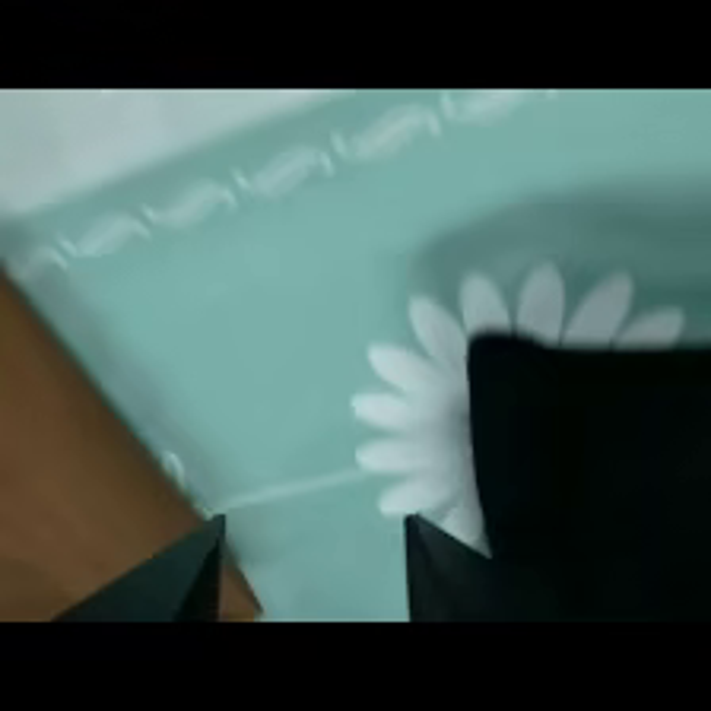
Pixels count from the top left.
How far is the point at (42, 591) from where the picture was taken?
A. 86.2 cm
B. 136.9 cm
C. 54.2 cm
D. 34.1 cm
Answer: D
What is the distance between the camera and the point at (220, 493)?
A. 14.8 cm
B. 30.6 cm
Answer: B
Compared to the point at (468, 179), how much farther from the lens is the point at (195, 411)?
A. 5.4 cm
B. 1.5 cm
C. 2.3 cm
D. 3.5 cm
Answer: A
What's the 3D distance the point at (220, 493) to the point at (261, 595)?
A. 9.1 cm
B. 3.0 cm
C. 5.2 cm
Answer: C
